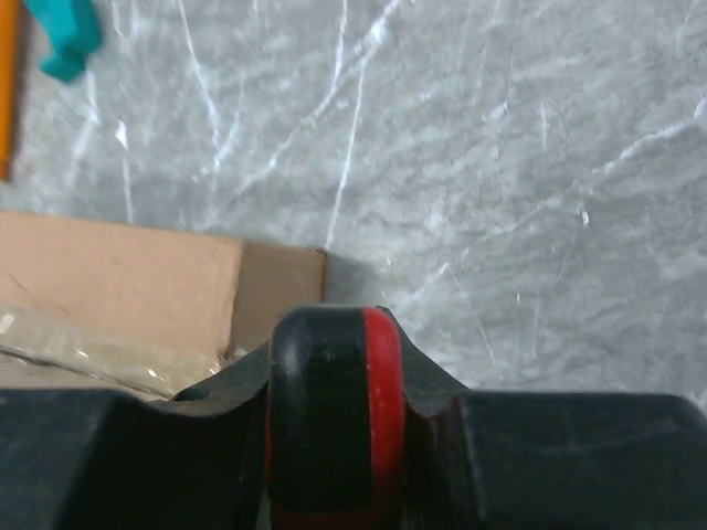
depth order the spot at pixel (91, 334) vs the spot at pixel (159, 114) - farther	spot at pixel (159, 114)
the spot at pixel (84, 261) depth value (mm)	234
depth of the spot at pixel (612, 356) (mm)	243
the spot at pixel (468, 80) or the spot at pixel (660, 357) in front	spot at pixel (660, 357)
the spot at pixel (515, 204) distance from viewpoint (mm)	265
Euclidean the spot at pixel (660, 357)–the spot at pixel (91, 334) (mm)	308
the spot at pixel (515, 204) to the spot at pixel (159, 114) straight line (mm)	291
